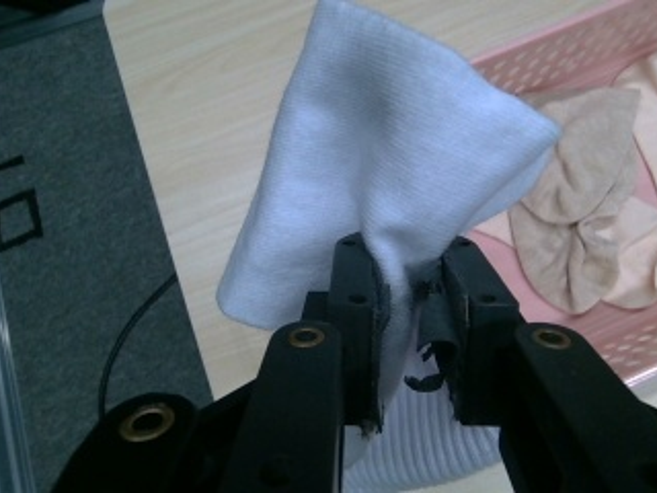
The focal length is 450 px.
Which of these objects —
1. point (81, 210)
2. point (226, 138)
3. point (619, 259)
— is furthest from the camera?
point (81, 210)

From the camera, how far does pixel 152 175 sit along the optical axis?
0.37m

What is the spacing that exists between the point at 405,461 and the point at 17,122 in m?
1.33

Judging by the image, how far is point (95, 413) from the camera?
972 mm

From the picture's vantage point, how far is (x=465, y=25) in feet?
1.20

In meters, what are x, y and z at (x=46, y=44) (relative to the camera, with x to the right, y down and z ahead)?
(-0.708, -0.510, 1.167)

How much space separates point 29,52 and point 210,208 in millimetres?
1140

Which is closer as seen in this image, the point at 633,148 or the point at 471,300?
the point at 471,300

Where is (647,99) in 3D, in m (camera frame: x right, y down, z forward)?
(0.252, -0.116, 0.330)

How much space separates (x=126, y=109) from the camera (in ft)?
3.62

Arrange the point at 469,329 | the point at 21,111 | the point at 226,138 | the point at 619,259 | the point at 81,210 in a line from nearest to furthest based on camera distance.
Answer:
1. the point at 469,329
2. the point at 619,259
3. the point at 226,138
4. the point at 81,210
5. the point at 21,111

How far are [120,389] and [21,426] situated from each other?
0.718 ft

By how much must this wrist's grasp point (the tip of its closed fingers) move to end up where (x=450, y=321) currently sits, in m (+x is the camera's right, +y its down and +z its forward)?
(0.005, 0.008, -0.026)

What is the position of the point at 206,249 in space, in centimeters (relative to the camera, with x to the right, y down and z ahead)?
(-9.3, 0.2, 35.0)

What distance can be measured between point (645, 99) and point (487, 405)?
36.6 cm

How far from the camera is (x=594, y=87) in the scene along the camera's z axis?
32.5 centimetres

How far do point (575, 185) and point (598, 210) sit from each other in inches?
0.94

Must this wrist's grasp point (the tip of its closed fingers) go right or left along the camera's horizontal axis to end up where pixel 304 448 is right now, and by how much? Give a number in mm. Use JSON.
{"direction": "left", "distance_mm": 22}

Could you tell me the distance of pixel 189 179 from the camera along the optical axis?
0.36 m

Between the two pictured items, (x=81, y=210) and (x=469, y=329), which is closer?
(x=469, y=329)

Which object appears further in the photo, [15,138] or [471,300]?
[15,138]

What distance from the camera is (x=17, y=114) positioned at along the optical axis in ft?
3.72

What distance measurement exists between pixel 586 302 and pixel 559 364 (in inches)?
11.05

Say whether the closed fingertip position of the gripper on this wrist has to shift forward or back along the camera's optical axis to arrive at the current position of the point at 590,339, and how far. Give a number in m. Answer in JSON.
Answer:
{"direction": "forward", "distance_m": 0.194}

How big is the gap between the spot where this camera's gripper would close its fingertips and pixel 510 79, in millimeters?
255

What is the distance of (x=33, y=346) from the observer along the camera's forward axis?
3.334 ft

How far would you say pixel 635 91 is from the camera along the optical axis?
0.32 metres
